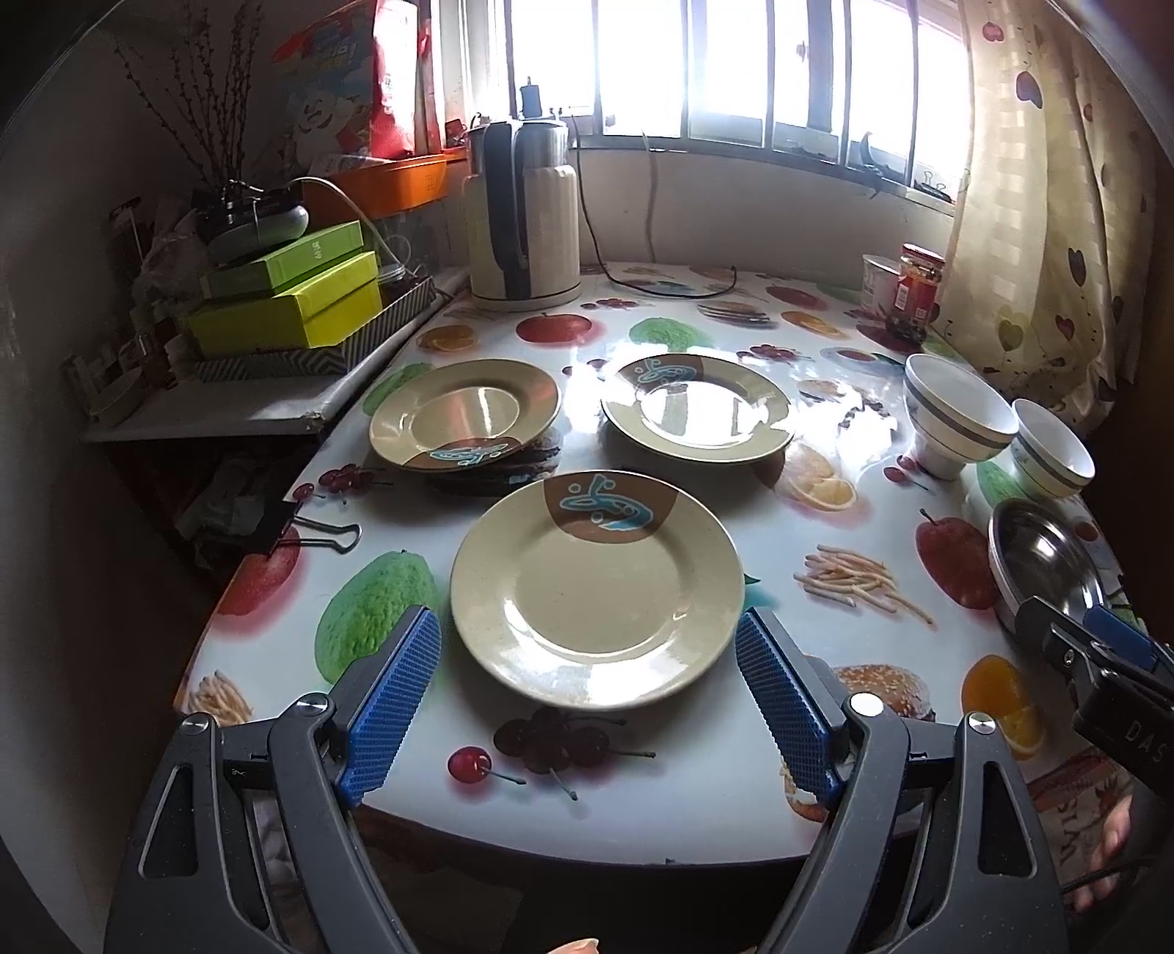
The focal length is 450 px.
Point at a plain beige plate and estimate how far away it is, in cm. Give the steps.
Pixel: (596, 588)
Endpoints: (450, 590), (743, 590)
Size in pixels = 743 − 450 = 293 px
True size ≈ 14.7 cm
Distance from the camera = focal length × true size / size in pixels = 450 × 14.7 / 293 = 22.6 cm
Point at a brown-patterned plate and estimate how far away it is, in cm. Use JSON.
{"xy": [703, 409], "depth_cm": 33.7}
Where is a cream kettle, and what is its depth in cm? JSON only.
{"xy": [519, 187], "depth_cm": 38.2}
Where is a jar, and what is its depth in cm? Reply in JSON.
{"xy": [923, 266], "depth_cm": 40.3}
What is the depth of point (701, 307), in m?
0.521
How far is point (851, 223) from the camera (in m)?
0.579
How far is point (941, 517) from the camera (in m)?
0.255
